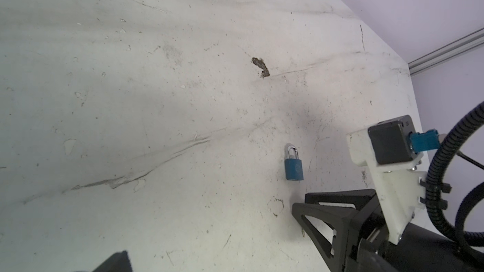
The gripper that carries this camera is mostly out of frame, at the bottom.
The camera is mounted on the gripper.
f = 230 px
Give the distance from the end effector fingertips to the dark stain @ (x=256, y=61). Measure in inches. Round it.
The dark stain @ (x=256, y=61) sits 10 in from the gripper's fingertips.

Which way is the padlock, left or right of the gripper jaws?
To line up with the padlock, the gripper must shift right.

what depth is the padlock at
Measure in inches. Round it.
The estimated depth of the padlock from the camera is 11 in.

